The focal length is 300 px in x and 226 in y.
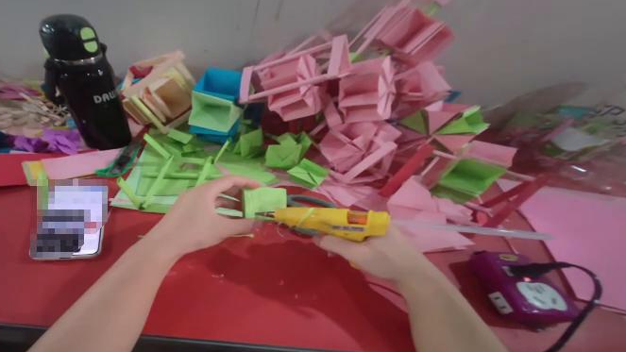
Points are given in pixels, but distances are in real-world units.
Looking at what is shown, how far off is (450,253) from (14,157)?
663 millimetres

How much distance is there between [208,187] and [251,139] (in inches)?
9.92

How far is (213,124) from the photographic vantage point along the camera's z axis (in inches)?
19.67

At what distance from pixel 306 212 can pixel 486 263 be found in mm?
254

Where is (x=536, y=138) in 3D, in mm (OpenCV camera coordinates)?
(398, -81, 784)

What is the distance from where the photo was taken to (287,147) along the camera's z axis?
52.2 cm

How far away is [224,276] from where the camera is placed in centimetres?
30.8

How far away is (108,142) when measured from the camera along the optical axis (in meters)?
0.455

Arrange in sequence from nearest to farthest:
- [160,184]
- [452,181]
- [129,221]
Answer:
[129,221], [160,184], [452,181]

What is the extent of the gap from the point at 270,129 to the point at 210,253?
1.260ft

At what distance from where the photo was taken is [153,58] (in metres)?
0.516

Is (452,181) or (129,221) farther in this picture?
(452,181)

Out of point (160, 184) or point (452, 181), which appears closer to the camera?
point (160, 184)

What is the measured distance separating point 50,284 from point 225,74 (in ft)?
1.592

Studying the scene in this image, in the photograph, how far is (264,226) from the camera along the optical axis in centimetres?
40.2

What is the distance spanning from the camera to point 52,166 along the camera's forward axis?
37.5cm

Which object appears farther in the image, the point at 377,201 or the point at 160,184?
the point at 377,201

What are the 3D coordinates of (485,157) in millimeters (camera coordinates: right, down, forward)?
(209, -25, 505)

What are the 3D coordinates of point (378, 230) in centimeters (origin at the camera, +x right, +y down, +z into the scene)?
(5.7, 6.7, 30.3)

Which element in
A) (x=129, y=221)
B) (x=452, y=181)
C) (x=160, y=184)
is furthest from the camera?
(x=452, y=181)

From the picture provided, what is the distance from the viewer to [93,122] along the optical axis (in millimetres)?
411

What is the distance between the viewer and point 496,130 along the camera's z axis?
0.846 metres

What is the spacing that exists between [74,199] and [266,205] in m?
0.274
